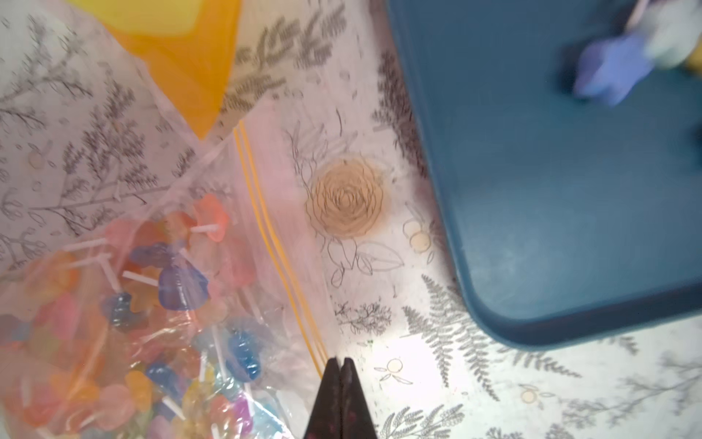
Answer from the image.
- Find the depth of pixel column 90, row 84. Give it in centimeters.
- around 12.8 cm
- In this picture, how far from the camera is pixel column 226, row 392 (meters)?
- around 0.125 m
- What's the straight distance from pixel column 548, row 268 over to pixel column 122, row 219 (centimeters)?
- around 22.3 cm
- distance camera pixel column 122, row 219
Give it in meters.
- around 0.135 m
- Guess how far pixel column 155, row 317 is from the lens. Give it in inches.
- around 5.0 in
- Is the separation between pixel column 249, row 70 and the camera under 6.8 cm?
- no
